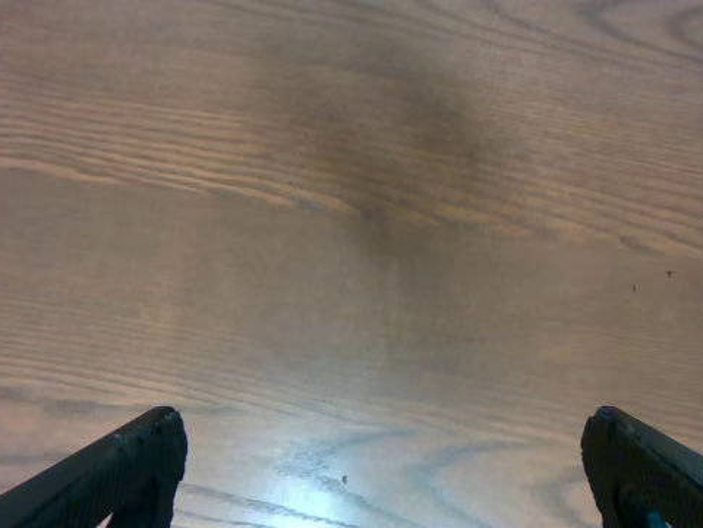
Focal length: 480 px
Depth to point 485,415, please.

40.0 centimeters

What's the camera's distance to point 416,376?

40.8 centimeters

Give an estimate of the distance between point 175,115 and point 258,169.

9.7 centimeters

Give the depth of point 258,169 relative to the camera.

44.8 centimeters

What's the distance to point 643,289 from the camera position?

41.5 centimeters

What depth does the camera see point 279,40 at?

47.5 centimeters

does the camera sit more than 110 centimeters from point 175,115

No

